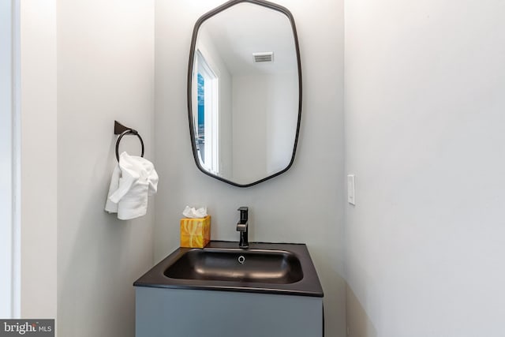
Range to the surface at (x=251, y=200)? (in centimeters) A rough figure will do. Its depth is about 118cm.
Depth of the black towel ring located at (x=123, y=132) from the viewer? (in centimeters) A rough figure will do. Estimated at 96cm.
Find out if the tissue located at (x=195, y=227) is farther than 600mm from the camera Yes.
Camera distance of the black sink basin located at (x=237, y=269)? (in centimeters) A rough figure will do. Roughly 108cm from the viewpoint.
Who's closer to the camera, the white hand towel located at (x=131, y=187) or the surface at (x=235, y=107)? The nearer one is the white hand towel located at (x=131, y=187).
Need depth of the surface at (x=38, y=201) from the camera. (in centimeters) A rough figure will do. Close to 69cm.
